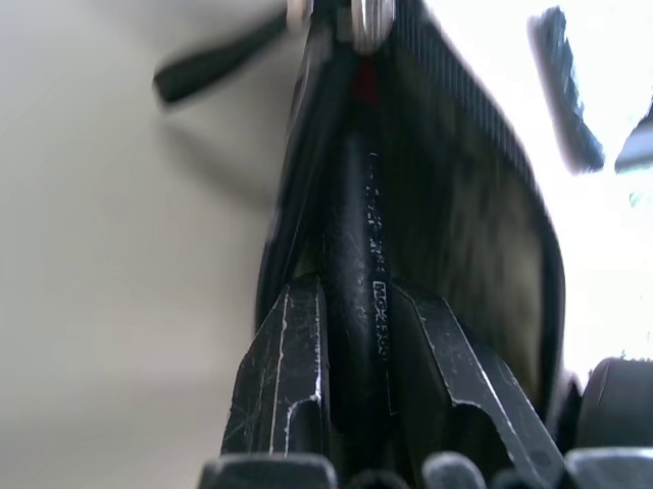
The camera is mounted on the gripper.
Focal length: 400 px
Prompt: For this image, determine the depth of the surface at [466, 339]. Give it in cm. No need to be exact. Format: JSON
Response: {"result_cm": 7}

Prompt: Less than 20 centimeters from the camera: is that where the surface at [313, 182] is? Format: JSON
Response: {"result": true}

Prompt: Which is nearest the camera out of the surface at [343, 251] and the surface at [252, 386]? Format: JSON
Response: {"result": "surface at [252, 386]"}

